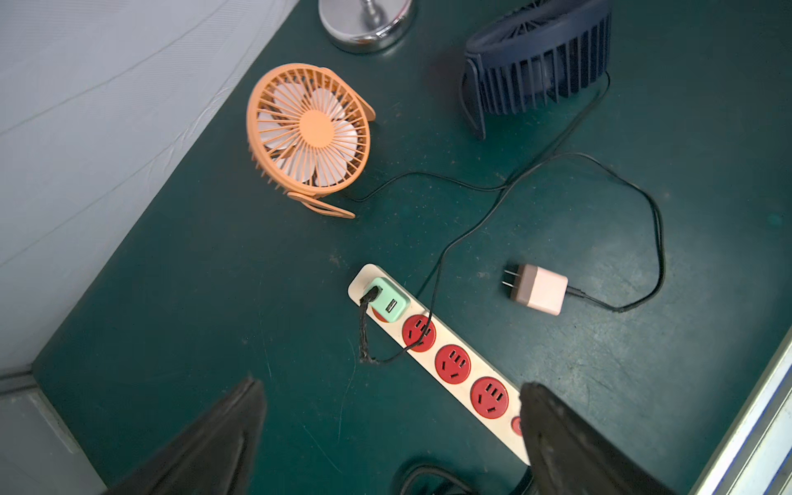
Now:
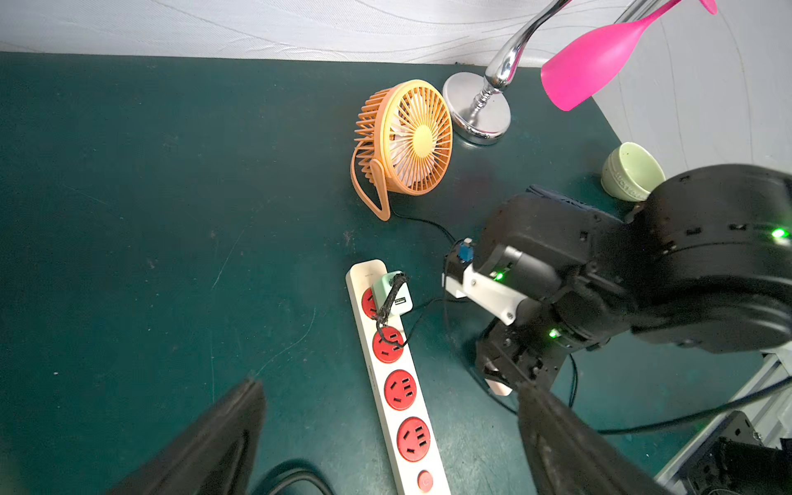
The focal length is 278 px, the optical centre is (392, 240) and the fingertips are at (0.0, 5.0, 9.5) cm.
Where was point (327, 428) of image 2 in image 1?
[416, 425]
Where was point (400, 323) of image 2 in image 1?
[418, 305]
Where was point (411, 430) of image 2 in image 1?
[483, 392]
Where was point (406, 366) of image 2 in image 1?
[446, 340]
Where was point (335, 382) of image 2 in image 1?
[400, 386]
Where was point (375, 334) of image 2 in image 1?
[402, 333]
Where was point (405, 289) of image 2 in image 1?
[387, 294]
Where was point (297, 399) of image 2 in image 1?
[380, 417]
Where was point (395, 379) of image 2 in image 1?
[442, 359]
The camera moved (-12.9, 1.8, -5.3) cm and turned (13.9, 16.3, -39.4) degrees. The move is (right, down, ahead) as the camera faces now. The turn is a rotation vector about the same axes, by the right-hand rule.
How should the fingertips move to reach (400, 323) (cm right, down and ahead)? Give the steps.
Match in image 1: (418, 305)
Lens distortion: small
Corrected for the turn = (418, 305) rotated by (-13.9, -16.3, 39.4) degrees = (264, 355)
Disparity in x = 264 - 400 = -136 px
Pixels from centre = 264 - 392 = -128 px
Depth = (focal length · move right - pixels from centre · move ahead) / disparity = (278 · (-12.9) - (-128) · (-5.3)) / (-136) = (-3586.2 - 678.4) / (-136) = -4264.6 / (-136) = 31.4 cm
Right of the camera ≈ 1.0 cm
Down from the camera ≈ 8.8 cm
Offset = (right, down, depth) - fingertips = (1.0, 8.8, 31.4) - (0.0, 5.0, 9.5) = (1.0, 3.8, 21.9) cm
If I closed now, would that point be between the fingertips? no
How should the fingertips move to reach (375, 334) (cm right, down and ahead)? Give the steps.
Match in image 1: (402, 333)
Lens distortion: small
Corrected for the turn = (402, 333) rotated by (-13.9, -16.3, 39.4) degrees = (224, 373)
Disparity in x = 224 - 375 = -151 px
Pixels from centre = 224 - 392 = -168 px
Depth = (focal length · move right - pixels from centre · move ahead) / disparity = (278 · (-12.9) - (-168) · (-5.3)) / (-151) = (-3586.2 - 890.4) / (-151) = -4476.6 / (-151) = 29.6 cm
Right of the camera ≈ -1.8 cm
Down from the camera ≈ 9.5 cm
Offset = (right, down, depth) - fingertips = (-1.8, 9.5, 29.6) - (0.0, 5.0, 9.5) = (-1.8, 4.5, 20.1) cm
If I closed now, would that point be between the fingertips? no
